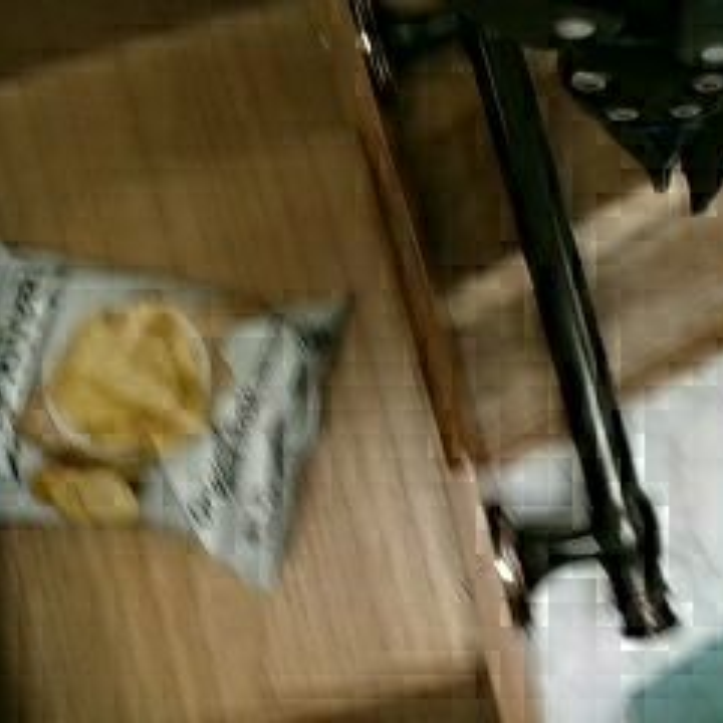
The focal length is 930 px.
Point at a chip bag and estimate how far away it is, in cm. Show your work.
Pixel: (112, 399)
Edges: (89, 522), (144, 278)
Size in pixels = sqrt((144 - 89)^2 + (522 - 278)^2) = 250 px
Actual size ≈ 10.7 cm
Depth = focal length * actual size / size in pixels = 930 * 10.7 / 250 = 39.8 cm
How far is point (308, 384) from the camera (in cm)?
39.0
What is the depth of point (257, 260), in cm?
42.4
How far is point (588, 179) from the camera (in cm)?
44.2
